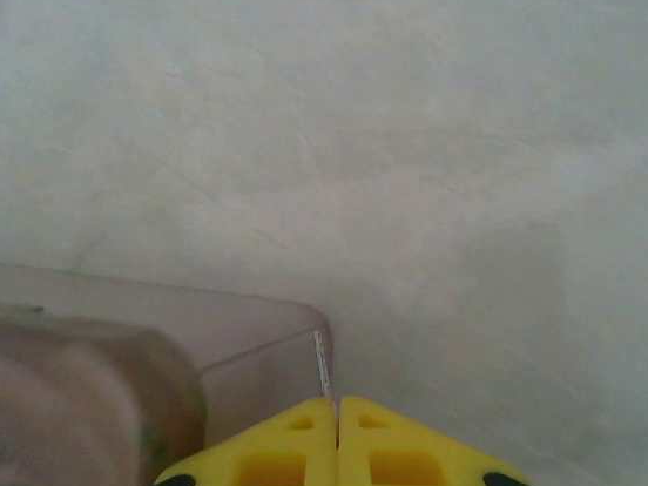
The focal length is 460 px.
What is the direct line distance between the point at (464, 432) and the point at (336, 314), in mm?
About 50 mm, straight-line.
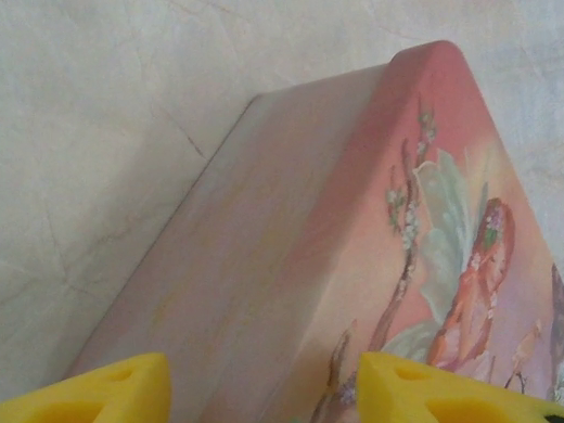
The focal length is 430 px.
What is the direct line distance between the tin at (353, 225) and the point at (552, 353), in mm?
About 163 mm, straight-line.
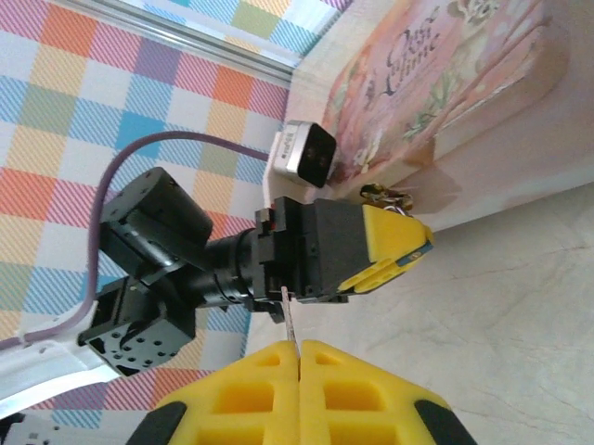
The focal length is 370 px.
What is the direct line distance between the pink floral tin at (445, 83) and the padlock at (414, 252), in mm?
About 95 mm, straight-line.
